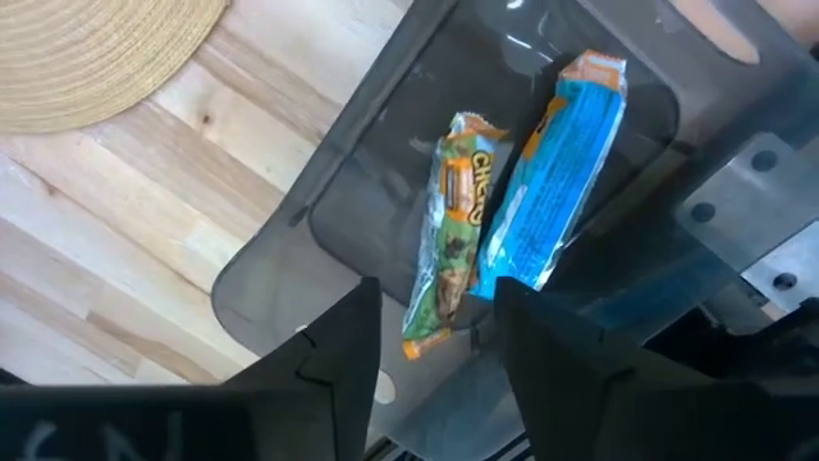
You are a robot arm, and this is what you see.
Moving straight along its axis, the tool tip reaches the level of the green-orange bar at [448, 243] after 3 inches.
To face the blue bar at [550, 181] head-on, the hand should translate 2 inches to the right and 0 inches up.
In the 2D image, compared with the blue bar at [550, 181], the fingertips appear lower.
